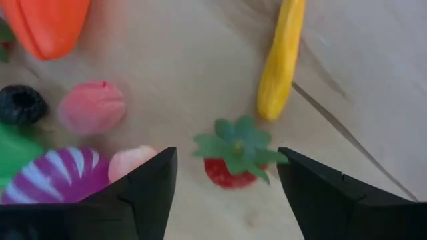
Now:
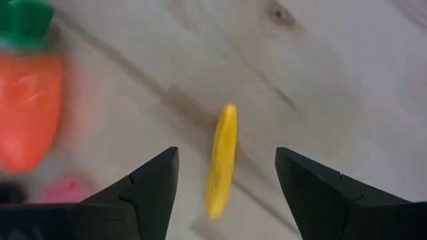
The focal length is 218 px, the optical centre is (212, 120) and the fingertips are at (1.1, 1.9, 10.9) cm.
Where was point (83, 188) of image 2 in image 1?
[116, 91]
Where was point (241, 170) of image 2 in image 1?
[303, 70]
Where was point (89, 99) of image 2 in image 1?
out of view
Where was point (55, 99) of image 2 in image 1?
out of view
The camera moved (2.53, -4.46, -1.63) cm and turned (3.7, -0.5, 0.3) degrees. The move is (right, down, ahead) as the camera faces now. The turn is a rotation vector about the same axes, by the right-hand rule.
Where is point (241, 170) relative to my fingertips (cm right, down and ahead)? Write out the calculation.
In image 1: (303, 70)
Lens distortion: small
Without the rotation = (303, 70) rotated by (-3.7, 0.5, -0.3) degrees = (304, 84)
Parallax in y = 84 - 170 = -86 px
Pixels from centre = 84 - 120 = -36 px
Depth = (focal length × move down - pixels from centre × move ahead) / parallax = (218 × (-4.46) - (-36) × (-1.63)) / (-86) = (-972.28 - 58.68) / (-86) = -1030.96 / (-86) = 12.0 cm
Right of the camera = (x - centre x) × depth / focal length = (241 - 212) × 12.0 / 218 = 1.6 cm
Down from the camera = (y - centre y) × depth / focal length = (170 - 120) × 12.0 / 218 = 2.8 cm
From the fingertips = (right, down, depth) - fingertips = (1.6, 2.8, 12.0) - (1.1, 1.9, 10.9) = (0.5, 0.9, 1.1) cm
Would the fingertips close on that exact spot? maybe
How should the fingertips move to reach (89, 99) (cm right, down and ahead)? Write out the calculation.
In image 1: out of view, so can't triangulate
Depth by eye ≈ 13.0 cm
Right of the camera = (x - centre x) × depth / focal length = (89 - 212) × 13.0 / 218 = -7.3 cm
Down from the camera = (y - centre y) × depth / focal length = (99 - 120) × 13.0 / 218 = -1.3 cm
From the fingertips = (right, down, depth) - fingertips = (-7.3, -1.3, 13.0) - (1.1, 1.9, 10.9) = (-8.4, -3.2, 2.1) cm
Would the fingertips close on that exact spot? no
